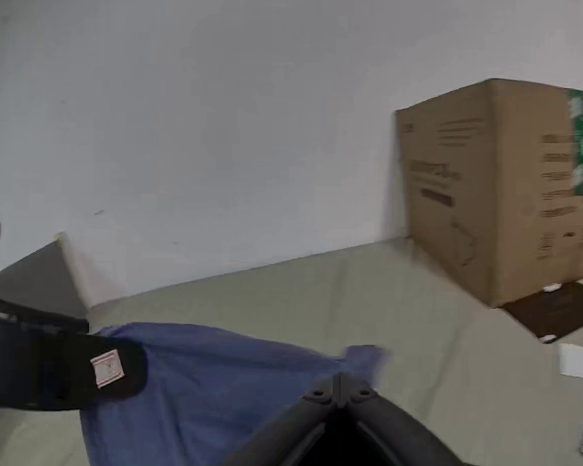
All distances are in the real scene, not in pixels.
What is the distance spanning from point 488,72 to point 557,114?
0.709 meters

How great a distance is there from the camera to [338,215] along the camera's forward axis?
42.83 inches

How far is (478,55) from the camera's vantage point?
0.873m

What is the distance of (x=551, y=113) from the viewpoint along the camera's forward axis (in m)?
0.388

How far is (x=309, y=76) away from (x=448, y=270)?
80.9 cm

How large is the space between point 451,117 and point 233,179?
0.761 metres

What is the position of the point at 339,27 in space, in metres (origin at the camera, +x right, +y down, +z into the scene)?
(0.145, -0.766, 0.891)

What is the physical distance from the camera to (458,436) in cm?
27.6

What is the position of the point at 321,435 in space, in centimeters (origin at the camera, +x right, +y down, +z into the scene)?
(0.7, 6.1, 7.2)

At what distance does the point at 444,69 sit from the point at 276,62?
25.26 inches

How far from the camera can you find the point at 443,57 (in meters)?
0.893

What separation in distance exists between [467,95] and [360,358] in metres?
0.582

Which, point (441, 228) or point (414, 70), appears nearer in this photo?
point (441, 228)

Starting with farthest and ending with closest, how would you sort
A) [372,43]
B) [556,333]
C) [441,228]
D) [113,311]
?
1. [113,311]
2. [372,43]
3. [441,228]
4. [556,333]

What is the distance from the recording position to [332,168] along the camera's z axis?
1.041m

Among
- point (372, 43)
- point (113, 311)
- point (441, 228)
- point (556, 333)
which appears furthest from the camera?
point (113, 311)

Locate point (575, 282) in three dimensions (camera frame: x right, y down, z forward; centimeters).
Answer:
(71.1, 11.0, 47.6)

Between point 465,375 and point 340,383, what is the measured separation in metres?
0.426

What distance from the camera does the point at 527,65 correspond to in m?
0.852

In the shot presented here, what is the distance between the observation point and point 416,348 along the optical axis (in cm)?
47.8

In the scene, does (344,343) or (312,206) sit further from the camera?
(312,206)

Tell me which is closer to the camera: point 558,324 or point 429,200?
point 558,324

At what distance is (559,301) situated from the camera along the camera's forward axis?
1.455 feet
